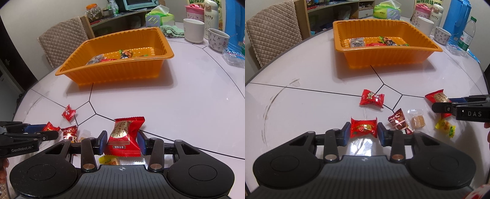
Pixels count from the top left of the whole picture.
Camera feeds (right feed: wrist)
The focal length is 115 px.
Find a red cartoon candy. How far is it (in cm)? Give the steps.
Location: (372, 98)
Edges: (361, 96), (383, 100)
Span in pixels = sqrt((383 - 361)^2 + (100 - 96)^2) = 22 px
True span: about 4.1 cm
Depth = focal length * true span / span in pixels = 115 * 4.1 / 22 = 21.4 cm
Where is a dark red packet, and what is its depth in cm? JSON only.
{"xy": [399, 120], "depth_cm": 17.3}
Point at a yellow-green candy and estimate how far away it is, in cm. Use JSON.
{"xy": [446, 127], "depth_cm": 16.9}
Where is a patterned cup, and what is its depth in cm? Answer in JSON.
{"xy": [442, 35], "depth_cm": 38.2}
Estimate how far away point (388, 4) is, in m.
0.480
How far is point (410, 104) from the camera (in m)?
0.213
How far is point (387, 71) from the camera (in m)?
0.264
